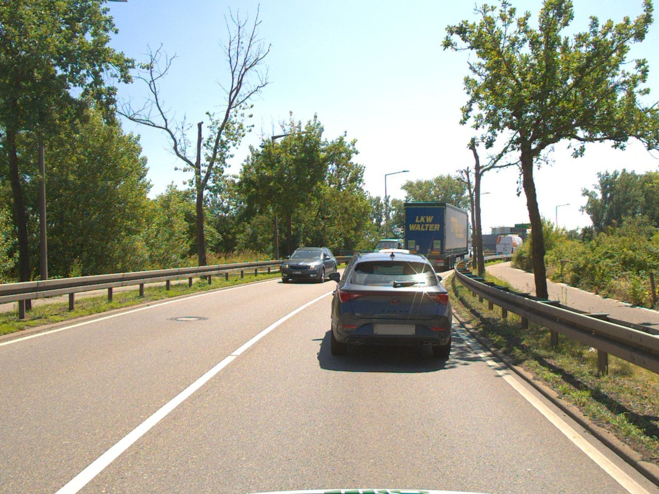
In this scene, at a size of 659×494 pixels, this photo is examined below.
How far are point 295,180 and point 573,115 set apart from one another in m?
25.6

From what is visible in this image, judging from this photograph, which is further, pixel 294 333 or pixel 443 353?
pixel 294 333

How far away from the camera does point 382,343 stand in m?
8.66

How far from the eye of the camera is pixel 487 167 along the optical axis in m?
24.1

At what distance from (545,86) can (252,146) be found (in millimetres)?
26127

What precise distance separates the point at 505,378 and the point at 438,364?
3.96 ft

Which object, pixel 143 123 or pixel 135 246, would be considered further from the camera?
pixel 135 246

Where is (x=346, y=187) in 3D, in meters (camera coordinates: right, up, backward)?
(1.54, 5.21, -60.93)

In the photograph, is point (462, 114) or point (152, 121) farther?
point (152, 121)

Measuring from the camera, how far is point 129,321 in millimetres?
13384

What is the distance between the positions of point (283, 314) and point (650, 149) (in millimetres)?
8209

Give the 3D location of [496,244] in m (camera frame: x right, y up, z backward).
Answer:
(18.33, 0.25, -72.75)

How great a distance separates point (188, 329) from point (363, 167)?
4980 cm

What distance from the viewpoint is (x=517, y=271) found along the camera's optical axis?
33.3 metres

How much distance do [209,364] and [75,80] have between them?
8263 millimetres

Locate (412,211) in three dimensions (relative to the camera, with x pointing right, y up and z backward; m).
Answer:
(5.05, 2.05, -40.39)

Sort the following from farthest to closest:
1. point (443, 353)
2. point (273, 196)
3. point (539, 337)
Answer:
point (273, 196), point (539, 337), point (443, 353)

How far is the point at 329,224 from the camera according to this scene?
54.8 metres

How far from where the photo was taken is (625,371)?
7648mm

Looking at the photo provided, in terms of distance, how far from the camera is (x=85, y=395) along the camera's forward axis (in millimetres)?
6862

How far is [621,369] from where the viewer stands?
7.95 meters

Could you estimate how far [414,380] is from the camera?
25.6ft

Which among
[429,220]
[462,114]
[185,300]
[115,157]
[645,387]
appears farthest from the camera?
[429,220]
